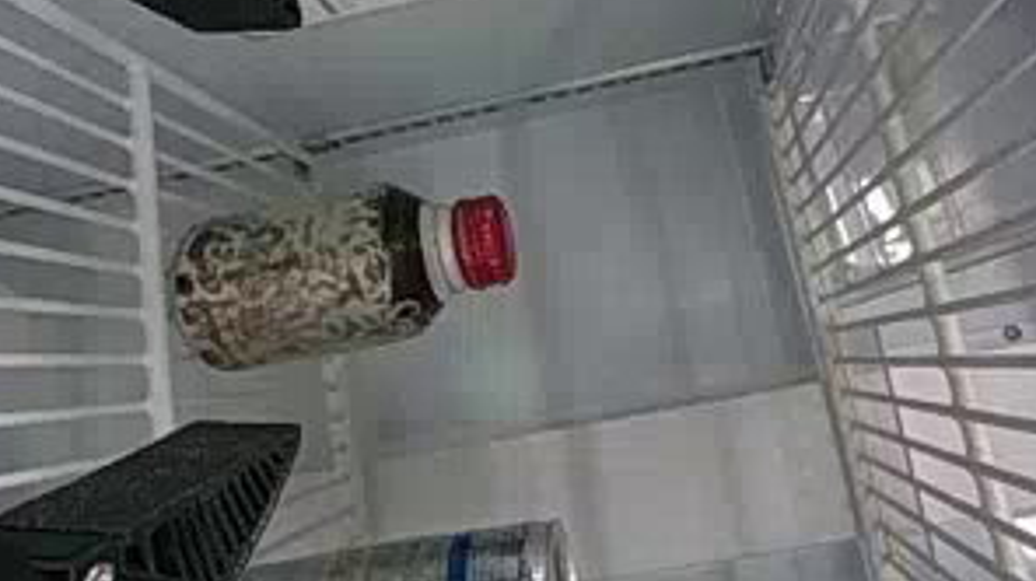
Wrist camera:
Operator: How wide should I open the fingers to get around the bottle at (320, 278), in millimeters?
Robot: 58 mm
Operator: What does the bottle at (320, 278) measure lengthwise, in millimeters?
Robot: 130 mm
